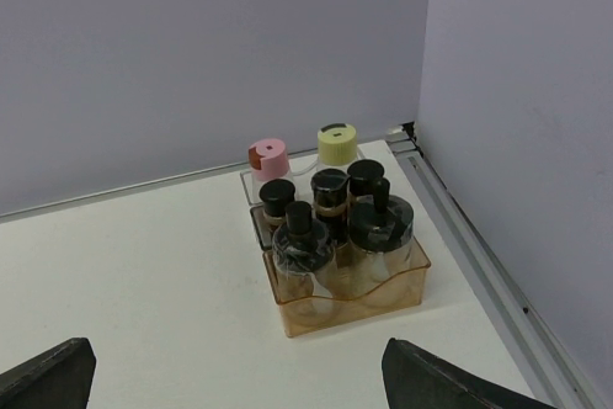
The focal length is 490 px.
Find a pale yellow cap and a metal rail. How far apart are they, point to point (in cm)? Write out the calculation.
Pale yellow cap: pixel (336, 141), depth ≈ 56.8 cm
Metal rail: pixel (491, 299), depth ≈ 53.5 cm
Difference in the image plane ≈ 24.8 cm
Depth difference = 56.8 − 53.5 = 3.3 cm
Total distance = √(difference in the image plane² + depth difference²) = √(24.8² + 3.3²) = 25.0 cm
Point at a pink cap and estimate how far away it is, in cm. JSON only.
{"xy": [268, 153], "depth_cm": 58.0}
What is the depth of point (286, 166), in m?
0.59
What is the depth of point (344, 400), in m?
0.47
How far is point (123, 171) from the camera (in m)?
0.80
